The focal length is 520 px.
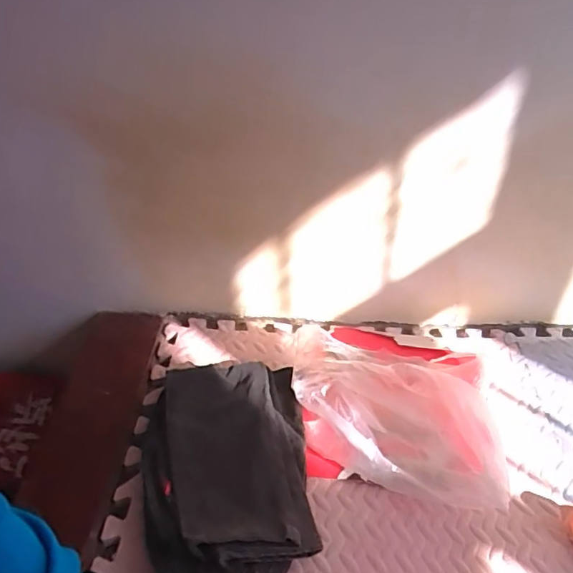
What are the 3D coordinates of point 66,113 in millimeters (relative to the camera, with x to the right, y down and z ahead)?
(-294, -234, 745)

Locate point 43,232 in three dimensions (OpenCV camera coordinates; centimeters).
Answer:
(-37.2, -8.4, 85.4)

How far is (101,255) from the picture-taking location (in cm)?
86.7

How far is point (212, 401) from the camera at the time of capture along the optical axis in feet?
2.349

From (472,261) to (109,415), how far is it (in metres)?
0.594

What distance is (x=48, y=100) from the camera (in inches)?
29.06

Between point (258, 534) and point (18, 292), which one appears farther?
point (18, 292)

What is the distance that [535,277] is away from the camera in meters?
0.831

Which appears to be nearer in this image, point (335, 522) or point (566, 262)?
point (335, 522)

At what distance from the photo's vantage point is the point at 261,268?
2.770 feet

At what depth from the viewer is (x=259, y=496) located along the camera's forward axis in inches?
24.41

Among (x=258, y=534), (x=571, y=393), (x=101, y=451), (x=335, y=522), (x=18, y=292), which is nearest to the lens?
(x=258, y=534)

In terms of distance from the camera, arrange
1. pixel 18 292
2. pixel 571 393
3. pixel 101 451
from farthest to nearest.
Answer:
1. pixel 18 292
2. pixel 571 393
3. pixel 101 451

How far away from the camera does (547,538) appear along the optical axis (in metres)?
0.599

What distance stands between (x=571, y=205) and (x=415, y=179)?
247 mm

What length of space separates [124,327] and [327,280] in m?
0.344

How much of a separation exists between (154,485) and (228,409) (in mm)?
131

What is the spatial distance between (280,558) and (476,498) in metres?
0.247

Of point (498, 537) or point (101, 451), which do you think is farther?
point (101, 451)

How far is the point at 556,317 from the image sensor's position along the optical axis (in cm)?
86.5

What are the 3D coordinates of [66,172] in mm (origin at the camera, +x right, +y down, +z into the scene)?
(-315, -166, 796)

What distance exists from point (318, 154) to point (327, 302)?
26.0 cm

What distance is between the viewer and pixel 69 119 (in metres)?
0.749
